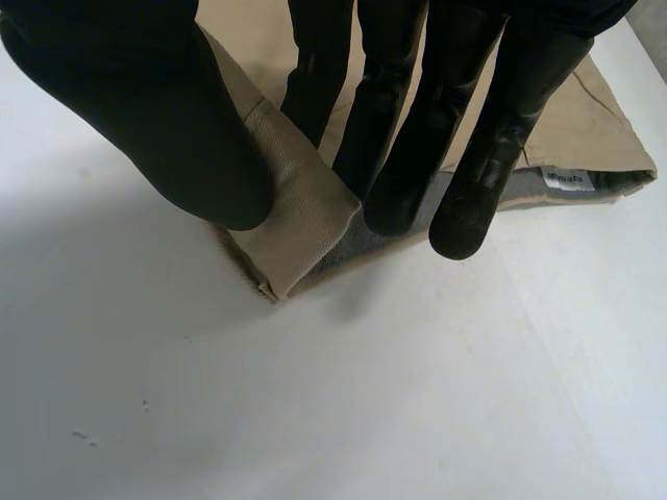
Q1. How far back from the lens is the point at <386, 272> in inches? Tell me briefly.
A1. I'd estimate 7.1 inches.

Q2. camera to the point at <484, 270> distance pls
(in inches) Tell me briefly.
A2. Close to 8.4 inches.

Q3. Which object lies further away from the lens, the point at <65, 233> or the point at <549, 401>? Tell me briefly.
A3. The point at <549, 401>, I'd say.

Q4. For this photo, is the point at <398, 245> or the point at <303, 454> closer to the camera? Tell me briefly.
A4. The point at <303, 454>, it seems.

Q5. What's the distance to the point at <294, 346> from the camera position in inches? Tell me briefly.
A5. Roughly 5.7 inches.

